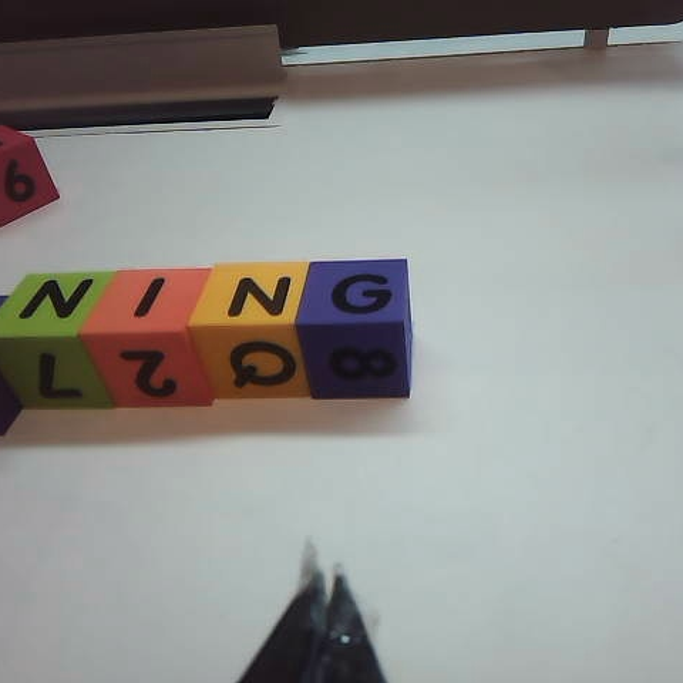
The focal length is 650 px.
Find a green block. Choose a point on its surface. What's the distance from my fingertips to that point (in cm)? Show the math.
Where the fingertips would meet: pixel (326, 591), depth ≈ 9.6 cm
Green block: pixel (32, 342), depth ≈ 31.6 cm
Ahead = object depth - fingertip depth = 31.6 - 9.6 = 22.0 cm
Right of the fingertips ≈ -16.3 cm
Down from the fingertips ≈ -3.6 cm
Distance = √(ahead² + right² + down²) = √(22.0² + (-16.3)² + (-3.6)²) = 27.6 cm
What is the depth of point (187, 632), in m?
0.25
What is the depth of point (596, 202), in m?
0.47
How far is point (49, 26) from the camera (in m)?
0.68
